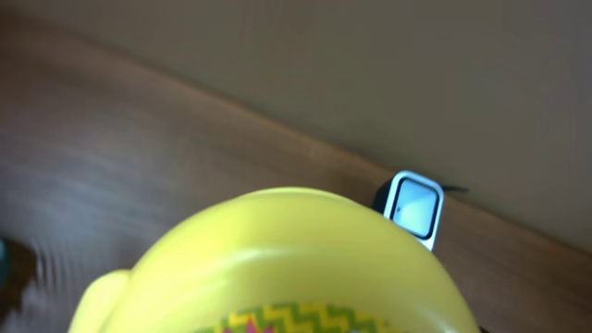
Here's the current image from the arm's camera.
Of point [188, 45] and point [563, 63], point [563, 63] is higher.
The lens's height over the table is 16.8 in.
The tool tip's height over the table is 13.1 in.
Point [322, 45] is 6.6 in above the table.
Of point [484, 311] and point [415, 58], point [484, 311] is lower.
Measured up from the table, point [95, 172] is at 0.0 in.
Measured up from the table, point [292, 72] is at 3.9 in.
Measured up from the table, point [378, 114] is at 3.7 in.
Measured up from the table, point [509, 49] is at 10.6 in.
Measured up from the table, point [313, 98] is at 2.7 in.
